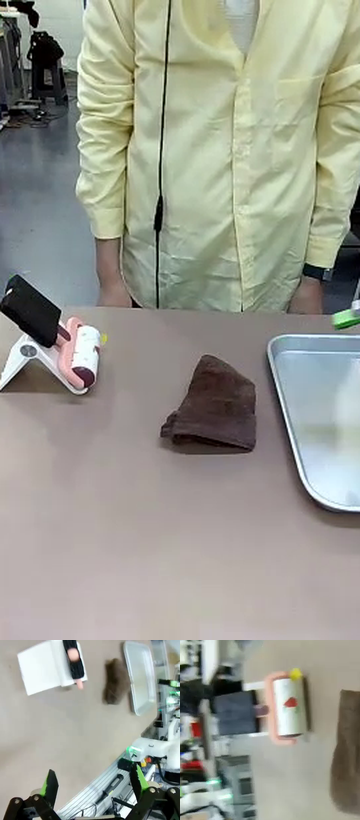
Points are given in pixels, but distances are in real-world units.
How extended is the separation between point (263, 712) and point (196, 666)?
14.653 feet

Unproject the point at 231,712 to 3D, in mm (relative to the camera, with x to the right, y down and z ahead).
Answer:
(-71, -34, 512)

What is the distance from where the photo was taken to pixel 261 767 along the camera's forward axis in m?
0.822

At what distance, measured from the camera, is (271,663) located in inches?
26.52

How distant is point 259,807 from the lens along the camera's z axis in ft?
2.937

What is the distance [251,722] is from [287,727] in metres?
0.070

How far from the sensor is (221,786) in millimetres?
2432

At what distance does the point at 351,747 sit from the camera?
0.328 metres

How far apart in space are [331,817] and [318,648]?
0.955 ft

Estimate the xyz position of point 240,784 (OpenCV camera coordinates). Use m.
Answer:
(-0.249, 0.449, 2.281)

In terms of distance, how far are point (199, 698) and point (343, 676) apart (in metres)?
1.774

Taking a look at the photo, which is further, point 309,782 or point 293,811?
point 293,811

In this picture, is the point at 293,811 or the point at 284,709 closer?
the point at 284,709

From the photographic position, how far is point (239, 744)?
328.7 centimetres

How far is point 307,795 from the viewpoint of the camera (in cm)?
54.2

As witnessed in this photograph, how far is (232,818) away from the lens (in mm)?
2198

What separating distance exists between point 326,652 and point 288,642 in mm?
160

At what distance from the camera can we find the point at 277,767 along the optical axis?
694mm

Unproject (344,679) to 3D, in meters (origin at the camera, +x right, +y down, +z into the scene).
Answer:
(0.106, -0.075, 0.390)
